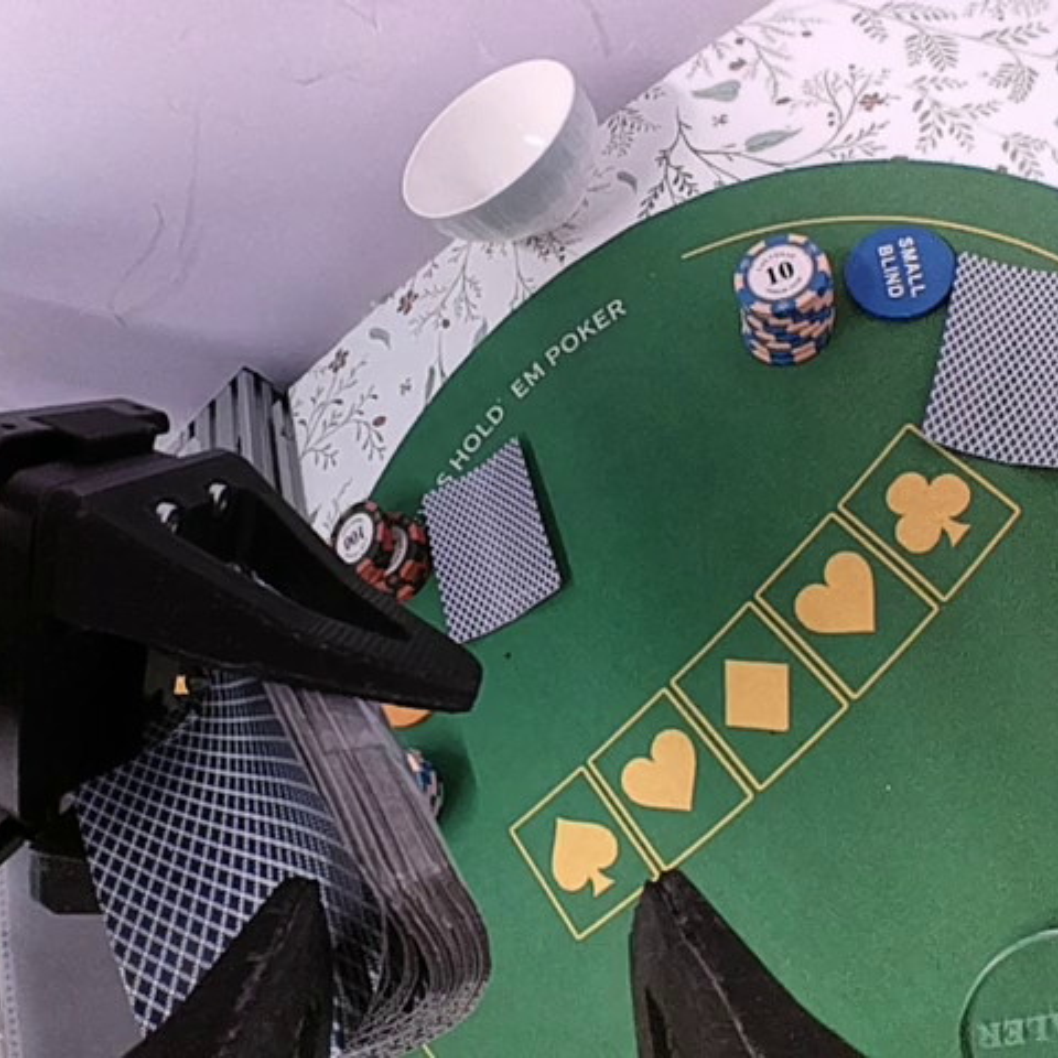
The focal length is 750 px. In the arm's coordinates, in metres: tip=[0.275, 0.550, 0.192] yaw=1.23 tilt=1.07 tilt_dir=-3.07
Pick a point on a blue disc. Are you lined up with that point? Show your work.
Blue disc: pixel (900, 274)
Spot straight below the gripper: (480, 909)
Offset right in the image ≈ 0.095 m
Offset up in the image ≈ 0.210 m
Image right, in the arm's axes = (cos(yaw), sin(yaw)) = (cos(1.23), sin(1.23)) = (0.334, 0.942)
Image up, in the arm's axes = (-sin(yaw), cos(yaw)) = (-0.942, 0.334)
Move = offset right · image right + offset up · image up = 0.095 · (0.334, 0.942) + 0.210 · (-0.942, 0.334) = (-0.166, 0.160) m
New position = tip + move = (0.275, 0.550) + (-0.166, 0.160) = (0.109, 0.710) m
Length of the move = √((-0.166)² + 0.160²) = 0.231 m
Lined up (within 0.02 m)? 0.231 ≥ 0.02, so no
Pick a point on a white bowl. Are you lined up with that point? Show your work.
White bowl: pixel (494, 137)
Spot straight below the gripper: (480, 909)
Offset right in the image ≈ -0.068 m
Offset up in the image ≈ 0.393 m
Image right, in the arm's axes = (cos(yaw), sin(yaw)) = (cos(1.23), sin(1.23)) = (0.334, 0.942)
Image up, in the arm's axes = (-sin(yaw), cos(yaw)) = (-0.942, 0.334)
Move = offset right · image right + offset up · image up = -0.068 · (0.334, 0.942) + 0.393 · (-0.942, 0.334) = (-0.393, 0.067) m
New position = tip + move = (0.275, 0.550) + (-0.393, 0.067) = (-0.118, 0.617) m
Length of the move = √((-0.393)² + 0.067²) = 0.399 m
Lined up (within 0.02 m)? 0.399 ≥ 0.02, so no
